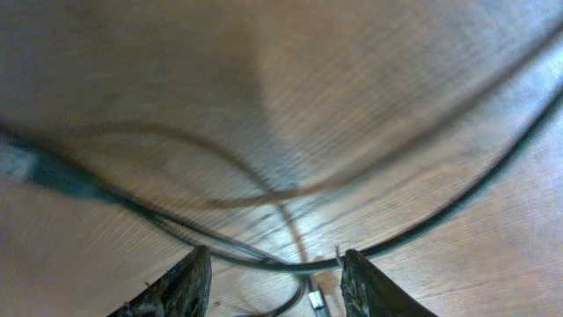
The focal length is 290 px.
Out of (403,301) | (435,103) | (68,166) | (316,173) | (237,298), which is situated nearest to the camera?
(403,301)

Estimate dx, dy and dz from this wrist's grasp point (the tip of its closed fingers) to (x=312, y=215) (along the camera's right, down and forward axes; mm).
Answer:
(15, -10, 30)

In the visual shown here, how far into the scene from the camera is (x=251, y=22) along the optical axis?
0.079 m

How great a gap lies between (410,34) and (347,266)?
0.069 metres

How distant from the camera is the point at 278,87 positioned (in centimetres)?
9.0

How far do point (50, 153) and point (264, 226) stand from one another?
0.347 feet

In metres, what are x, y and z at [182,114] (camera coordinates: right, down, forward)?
(-0.035, -0.016, 0.104)

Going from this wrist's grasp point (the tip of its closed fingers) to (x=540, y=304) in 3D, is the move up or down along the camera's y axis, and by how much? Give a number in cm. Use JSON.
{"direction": "down", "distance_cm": 3.4}

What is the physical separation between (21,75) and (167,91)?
0.059 meters

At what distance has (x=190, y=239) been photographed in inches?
6.10

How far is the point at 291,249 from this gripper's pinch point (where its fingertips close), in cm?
5.0

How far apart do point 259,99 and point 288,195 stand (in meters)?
0.045

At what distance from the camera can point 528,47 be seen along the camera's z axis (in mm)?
71

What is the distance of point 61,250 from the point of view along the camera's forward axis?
194 mm

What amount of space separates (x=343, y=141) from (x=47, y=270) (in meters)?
0.256

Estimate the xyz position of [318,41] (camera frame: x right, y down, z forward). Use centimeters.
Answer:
(1.1, -3.2, 7.9)

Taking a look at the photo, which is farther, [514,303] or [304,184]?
[514,303]

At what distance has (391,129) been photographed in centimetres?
9.2

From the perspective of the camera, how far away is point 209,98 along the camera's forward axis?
0.097 meters

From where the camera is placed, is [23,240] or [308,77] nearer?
[308,77]

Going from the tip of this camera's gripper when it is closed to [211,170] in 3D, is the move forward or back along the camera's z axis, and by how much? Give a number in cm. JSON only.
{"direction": "forward", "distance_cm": 2.4}

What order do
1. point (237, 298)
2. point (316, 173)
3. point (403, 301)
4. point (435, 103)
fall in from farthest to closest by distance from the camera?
point (237, 298) → point (316, 173) → point (435, 103) → point (403, 301)

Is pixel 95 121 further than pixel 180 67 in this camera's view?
Yes

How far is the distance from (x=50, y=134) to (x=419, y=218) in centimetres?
16.0

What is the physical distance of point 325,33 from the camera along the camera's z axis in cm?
7.7

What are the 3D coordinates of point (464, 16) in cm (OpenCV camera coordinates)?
(4.5, -3.5, 6.9)

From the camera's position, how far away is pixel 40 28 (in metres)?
0.093
